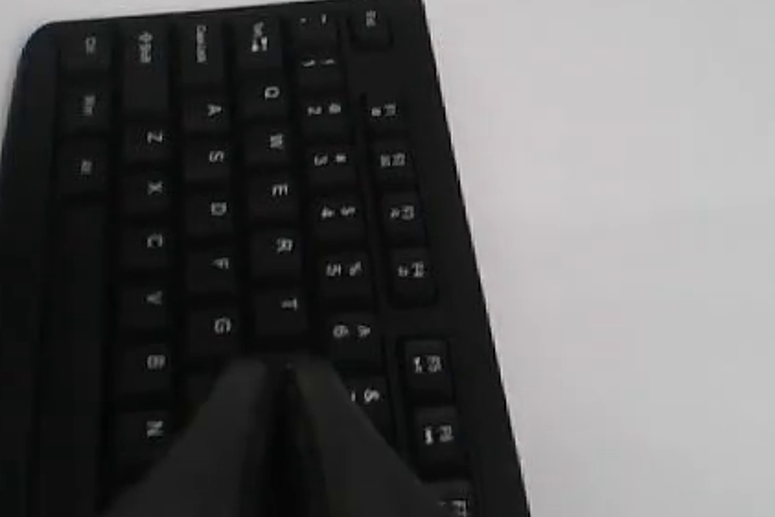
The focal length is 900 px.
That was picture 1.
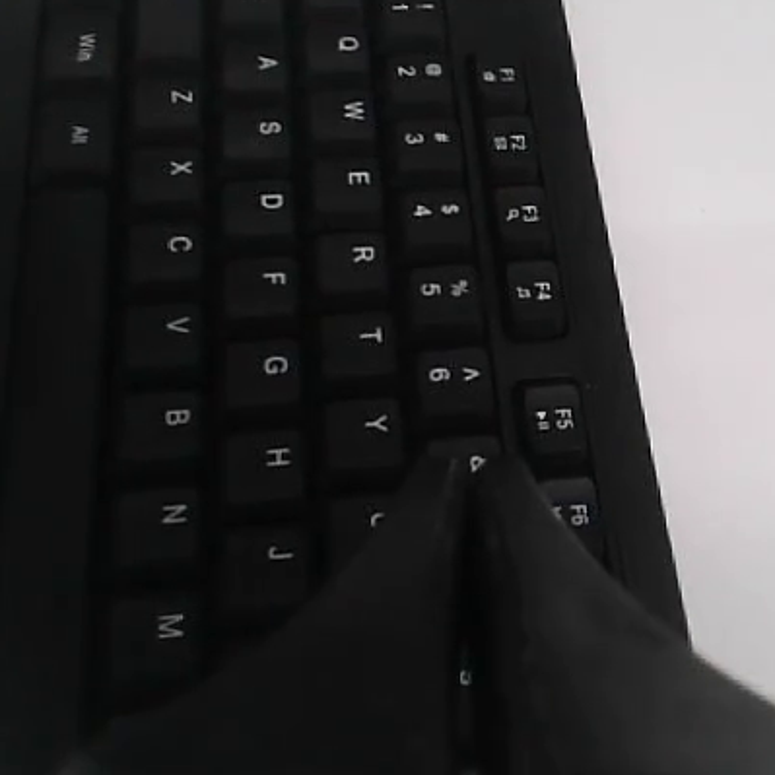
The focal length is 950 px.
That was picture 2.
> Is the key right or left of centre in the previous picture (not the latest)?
left
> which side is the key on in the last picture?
right
